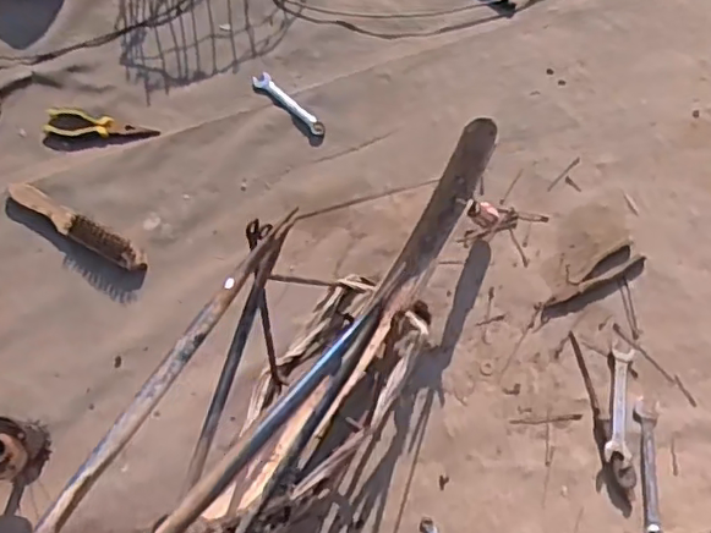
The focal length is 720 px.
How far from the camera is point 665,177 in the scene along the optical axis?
1.077 meters

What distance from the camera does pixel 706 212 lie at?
1.060m

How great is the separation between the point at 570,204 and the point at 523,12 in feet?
1.085

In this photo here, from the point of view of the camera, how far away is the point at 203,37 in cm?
118.0

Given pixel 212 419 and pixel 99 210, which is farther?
pixel 99 210

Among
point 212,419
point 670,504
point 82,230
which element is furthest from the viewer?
point 82,230

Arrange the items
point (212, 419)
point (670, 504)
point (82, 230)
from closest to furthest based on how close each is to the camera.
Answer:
1. point (212, 419)
2. point (670, 504)
3. point (82, 230)

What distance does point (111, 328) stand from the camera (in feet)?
3.586

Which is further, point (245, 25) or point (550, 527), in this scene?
point (245, 25)

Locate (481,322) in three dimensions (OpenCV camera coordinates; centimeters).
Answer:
(18.7, 8.2, 106.5)

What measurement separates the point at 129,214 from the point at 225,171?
0.158m

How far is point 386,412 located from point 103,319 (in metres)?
0.437

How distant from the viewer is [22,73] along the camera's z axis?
1.170m

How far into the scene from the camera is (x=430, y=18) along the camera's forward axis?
1.174 m

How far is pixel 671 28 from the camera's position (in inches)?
44.70

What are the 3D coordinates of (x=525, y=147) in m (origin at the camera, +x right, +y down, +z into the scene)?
(0.266, -0.186, 1.118)

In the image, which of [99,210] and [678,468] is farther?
[99,210]

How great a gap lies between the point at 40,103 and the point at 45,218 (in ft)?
0.627

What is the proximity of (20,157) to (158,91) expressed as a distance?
228 mm

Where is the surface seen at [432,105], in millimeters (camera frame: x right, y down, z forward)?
(122, -254, 1138)

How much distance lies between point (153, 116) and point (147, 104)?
0.023 metres

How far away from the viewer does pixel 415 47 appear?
3.828 feet

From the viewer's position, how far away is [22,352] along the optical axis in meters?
1.087
